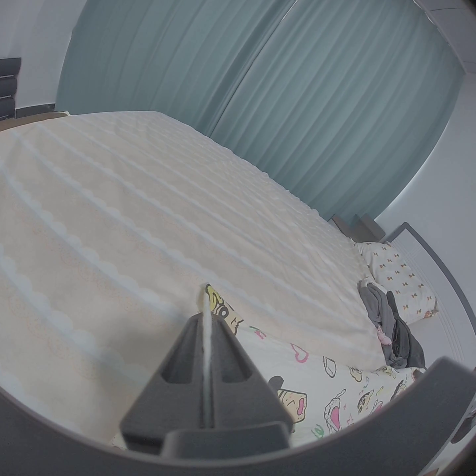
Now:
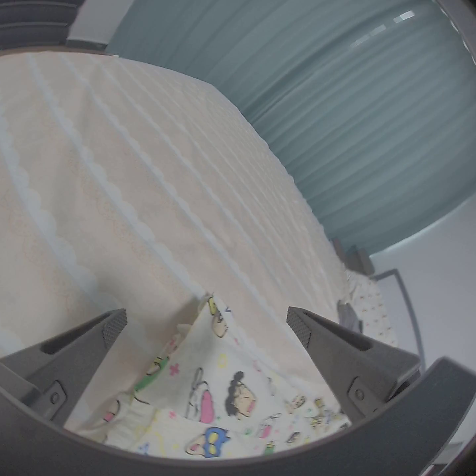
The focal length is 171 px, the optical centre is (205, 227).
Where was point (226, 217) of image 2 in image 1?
[174, 261]
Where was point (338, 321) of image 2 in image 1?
[364, 307]
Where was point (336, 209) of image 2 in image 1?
[324, 187]
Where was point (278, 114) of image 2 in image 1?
[232, 115]
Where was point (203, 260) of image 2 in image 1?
[142, 331]
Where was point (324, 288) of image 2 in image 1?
[336, 281]
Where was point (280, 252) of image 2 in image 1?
[265, 269]
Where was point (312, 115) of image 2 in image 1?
[265, 104]
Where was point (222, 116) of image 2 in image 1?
[167, 139]
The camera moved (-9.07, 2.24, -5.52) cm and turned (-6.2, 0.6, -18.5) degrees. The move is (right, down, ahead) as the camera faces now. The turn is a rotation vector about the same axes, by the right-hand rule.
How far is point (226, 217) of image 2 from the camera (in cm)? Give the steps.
Match in image 1: (174, 261)
Lens distortion: small
Without the rotation = (174, 261) rotated by (6.2, -0.6, 18.5) degrees = (166, 231)
Shift in x = 166 − 226 = -60 px
Pixels from centre = 166 − 205 = -39 px
Depth = (focal length × move right − pixels from centre × move ahead) / shift = (171 × (-9.07) − (-39) × (-5.52)) / (-60) = (-1550.97 − 215.28) / (-60) = -1766.25 / (-60) = 29.4 cm
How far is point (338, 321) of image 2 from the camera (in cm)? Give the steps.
Match in image 1: (364, 307)
Lens distortion: too large to triangulate
Estimated depth ≈ 54.5 cm
